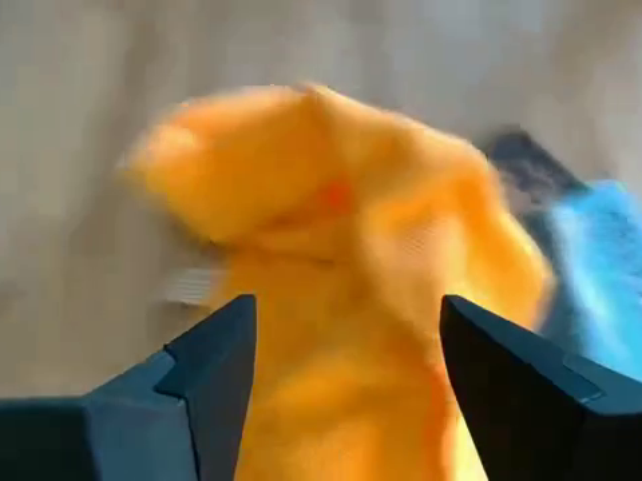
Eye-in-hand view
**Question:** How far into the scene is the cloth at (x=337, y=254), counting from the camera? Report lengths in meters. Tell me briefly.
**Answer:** The estimated depth of the cloth at (x=337, y=254) from the camera is 0.176 m.

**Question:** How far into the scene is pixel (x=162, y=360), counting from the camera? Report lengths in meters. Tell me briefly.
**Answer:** The estimated depth of pixel (x=162, y=360) from the camera is 0.069 m.

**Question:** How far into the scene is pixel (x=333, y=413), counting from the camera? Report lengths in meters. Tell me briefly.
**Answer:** The estimated depth of pixel (x=333, y=413) from the camera is 0.154 m.

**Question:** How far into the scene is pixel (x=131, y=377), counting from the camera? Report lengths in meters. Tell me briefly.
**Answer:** The estimated depth of pixel (x=131, y=377) from the camera is 0.063 m.

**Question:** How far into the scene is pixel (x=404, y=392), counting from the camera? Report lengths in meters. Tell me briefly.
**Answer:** The estimated depth of pixel (x=404, y=392) from the camera is 0.151 m.

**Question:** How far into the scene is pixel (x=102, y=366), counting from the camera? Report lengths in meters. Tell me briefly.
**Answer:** The estimated depth of pixel (x=102, y=366) from the camera is 0.206 m.

